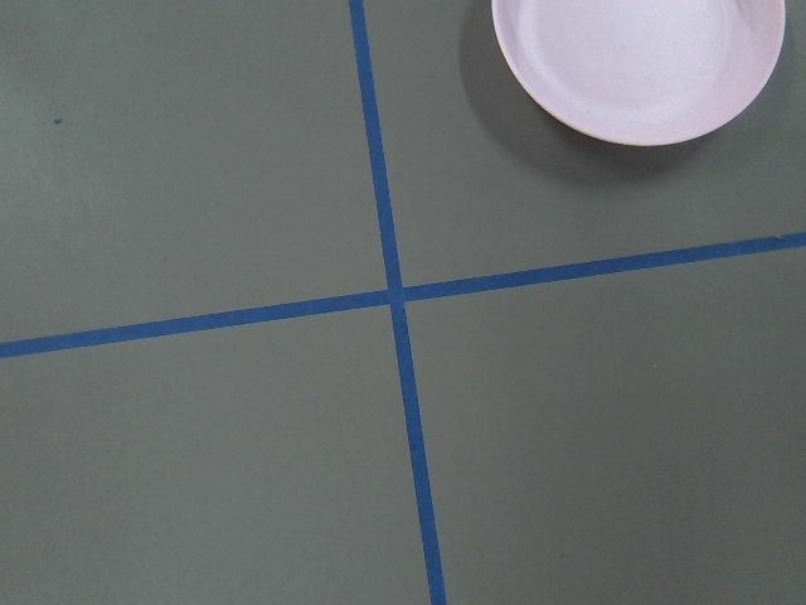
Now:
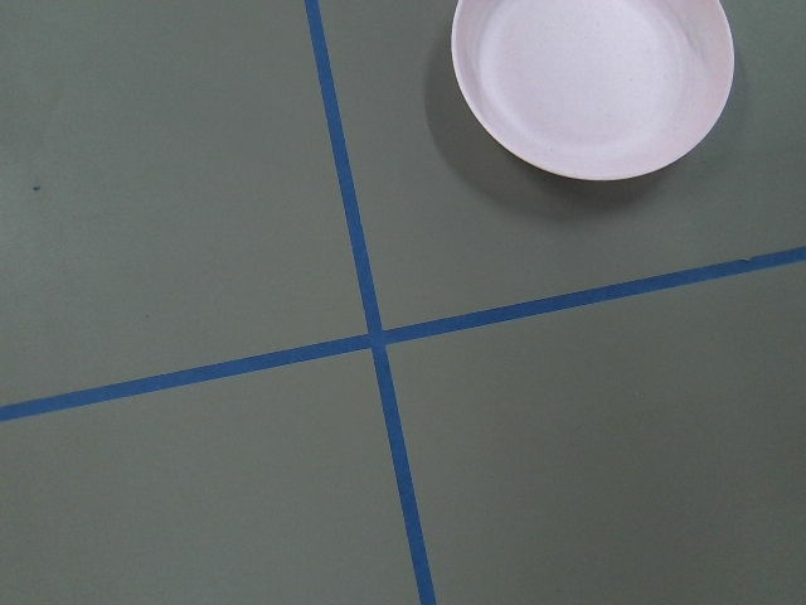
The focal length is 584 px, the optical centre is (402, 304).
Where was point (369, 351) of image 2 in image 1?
[388, 307]
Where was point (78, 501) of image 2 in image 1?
[90, 438]
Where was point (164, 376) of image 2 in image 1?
[179, 320]
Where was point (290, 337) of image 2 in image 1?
[308, 288]
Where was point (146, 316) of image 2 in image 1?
[164, 259]
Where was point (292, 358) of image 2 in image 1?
[309, 310]
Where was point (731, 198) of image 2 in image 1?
[767, 173]
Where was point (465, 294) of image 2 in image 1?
[488, 255]
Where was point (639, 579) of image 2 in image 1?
[643, 549]
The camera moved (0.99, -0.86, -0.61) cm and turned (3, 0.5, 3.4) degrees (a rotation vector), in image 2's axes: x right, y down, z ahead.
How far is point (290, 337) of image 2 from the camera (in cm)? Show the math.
In image 1: (308, 288)
Lens distortion: small
Without the rotation = (308, 288) rotated by (-3, -0.5, -3.4) degrees = (303, 324)
Shift in x = 303 - 290 = 13 px
Pixels from centre = 303 - 402 = -99 px
Depth = (focal length * move right - pixels from centre * move ahead) / shift = (584 * 0.99 - (-99) * (-0.61)) / 13 = (578.16 - 60.39) / 13 = 517.77 / 13 = 39.8 cm
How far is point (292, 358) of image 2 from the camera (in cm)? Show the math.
In image 1: (309, 310)
Lens distortion: small
Without the rotation = (309, 310) rotated by (-3, -0.5, -3.4) degrees = (305, 346)
Shift in x = 305 - 292 = 13 px
Pixels from centre = 305 - 402 = -97 px
Depth = (focal length * move right - pixels from centre * move ahead) / shift = (584 * 0.99 - (-97) * (-0.61)) / 13 = (578.16 - 59.17) / 13 = 518.99 / 13 = 39.9 cm
